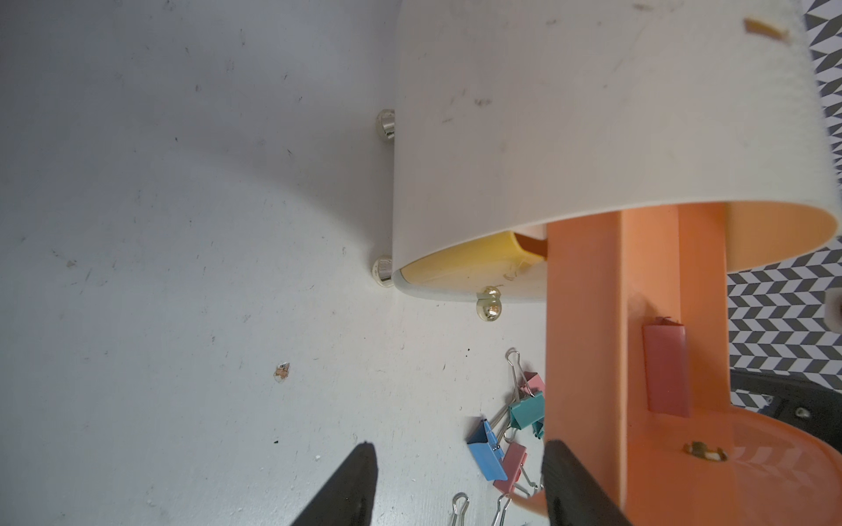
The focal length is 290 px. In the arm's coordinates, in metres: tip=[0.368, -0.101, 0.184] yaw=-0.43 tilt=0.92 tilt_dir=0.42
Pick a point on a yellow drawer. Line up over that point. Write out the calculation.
Yellow drawer: pixel (469, 268)
Spot straight below the gripper: (301, 385)
Offset right in the image: about 0.031 m
Offset up in the image: about 0.063 m
Image right, in the arm's axes = (cos(yaw), sin(yaw)) = (cos(-0.43), sin(-0.43)) = (0.909, -0.417)
Image up, in the arm's axes = (-sin(yaw), cos(yaw)) = (0.417, 0.909)
Move = offset right * image right + offset up * image up = 0.031 * (0.909, -0.417) + 0.063 * (0.417, 0.909) = (0.054, 0.044) m
New position = tip + move = (0.368, -0.101) + (0.054, 0.044) = (0.422, -0.057) m
Length of the move = sqrt(0.054^2 + 0.044^2) = 0.070 m
Lined up to begin with (within 0.02 m)? 0.070 >= 0.02, so no
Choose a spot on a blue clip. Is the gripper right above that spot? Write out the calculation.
Blue clip: pixel (487, 450)
Spot straight below the gripper: (301, 385)
Offset right in the image: about 0.177 m
Offset up in the image: about -0.075 m
Image right, in the arm's axes = (cos(yaw), sin(yaw)) = (cos(-0.43), sin(-0.43)) = (0.909, -0.417)
Image up, in the arm's axes = (-sin(yaw), cos(yaw)) = (0.417, 0.909)
Move = offset right * image right + offset up * image up = 0.177 * (0.909, -0.417) + (-0.075) * (0.417, 0.909) = (0.130, -0.142) m
New position = tip + move = (0.368, -0.101) + (0.130, -0.142) = (0.498, -0.243) m
Length of the move = sqrt(0.130^2 + (-0.142)^2) = 0.193 m
Lined up (within 0.02 m)? 0.193 >= 0.02, so no
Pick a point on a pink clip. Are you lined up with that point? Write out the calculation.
Pink clip: pixel (512, 465)
Spot straight below the gripper: (301, 385)
Offset right in the image: about 0.233 m
Offset up in the image: about -0.104 m
Image right, in the arm's axes = (cos(yaw), sin(yaw)) = (cos(-0.43), sin(-0.43)) = (0.909, -0.417)
Image up, in the arm's axes = (-sin(yaw), cos(yaw)) = (0.417, 0.909)
Move = offset right * image right + offset up * image up = 0.233 * (0.909, -0.417) + (-0.104) * (0.417, 0.909) = (0.168, -0.192) m
New position = tip + move = (0.368, -0.101) + (0.168, -0.192) = (0.536, -0.293) m
Length of the move = sqrt(0.168^2 + (-0.192)^2) = 0.255 m
Lined up (within 0.02 m)? 0.255 >= 0.02, so no
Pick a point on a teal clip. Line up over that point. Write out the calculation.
Teal clip: pixel (526, 410)
Spot straight below the gripper: (301, 385)
Offset right in the image: about 0.248 m
Offset up in the image: about -0.048 m
Image right, in the arm's axes = (cos(yaw), sin(yaw)) = (cos(-0.43), sin(-0.43)) = (0.909, -0.417)
Image up, in the arm's axes = (-sin(yaw), cos(yaw)) = (0.417, 0.909)
Move = offset right * image right + offset up * image up = 0.248 * (0.909, -0.417) + (-0.048) * (0.417, 0.909) = (0.205, -0.147) m
New position = tip + move = (0.368, -0.101) + (0.205, -0.147) = (0.573, -0.248) m
Length of the move = sqrt(0.205^2 + (-0.147)^2) = 0.252 m
Lined up to begin with (within 0.02 m)? 0.252 >= 0.02, so no
